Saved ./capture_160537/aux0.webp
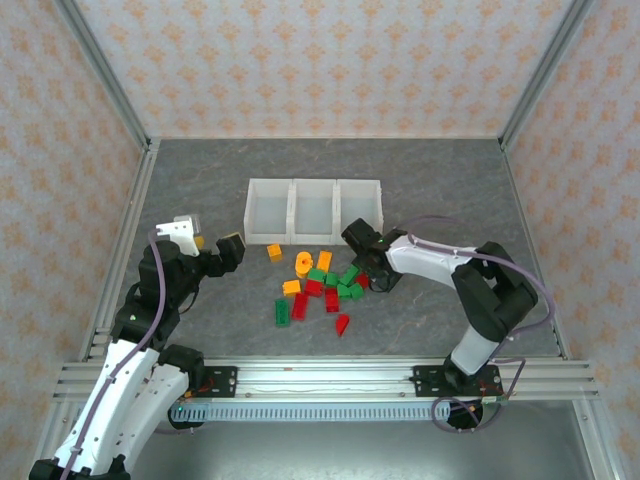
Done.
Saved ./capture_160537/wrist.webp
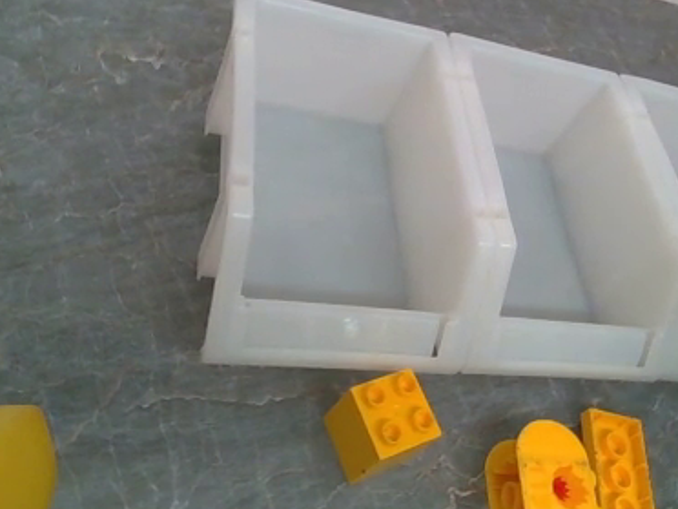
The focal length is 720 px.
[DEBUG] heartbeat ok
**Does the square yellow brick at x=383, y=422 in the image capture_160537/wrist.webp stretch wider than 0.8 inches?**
yes

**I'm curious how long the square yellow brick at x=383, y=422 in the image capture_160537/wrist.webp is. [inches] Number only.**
1.8

